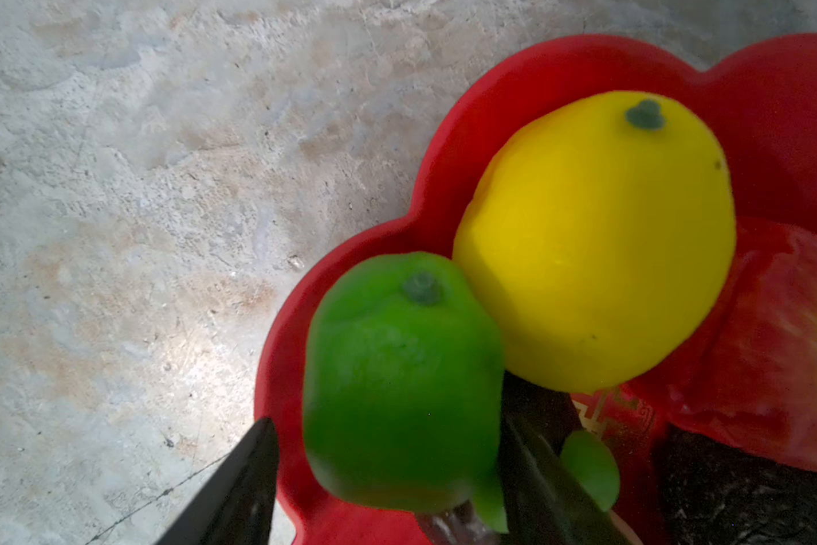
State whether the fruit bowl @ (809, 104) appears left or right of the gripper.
right

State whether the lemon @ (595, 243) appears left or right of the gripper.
right

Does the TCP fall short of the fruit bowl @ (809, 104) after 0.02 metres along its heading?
Yes.

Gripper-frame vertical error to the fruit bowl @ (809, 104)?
Up: 0.065 metres.

